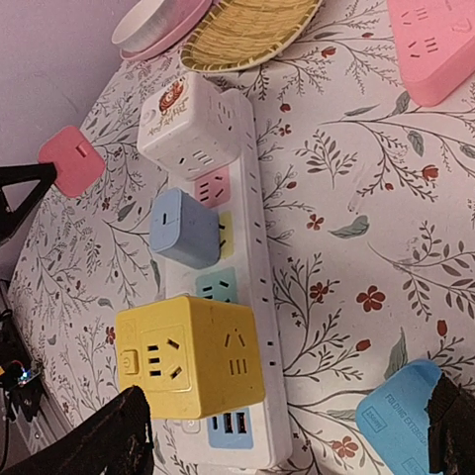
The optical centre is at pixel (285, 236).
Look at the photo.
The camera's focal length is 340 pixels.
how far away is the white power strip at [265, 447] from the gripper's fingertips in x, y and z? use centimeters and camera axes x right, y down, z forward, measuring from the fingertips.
(-1.3, 7.1, 7.7)
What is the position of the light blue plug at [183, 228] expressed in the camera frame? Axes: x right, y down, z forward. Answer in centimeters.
(-6.1, -0.4, 19.7)
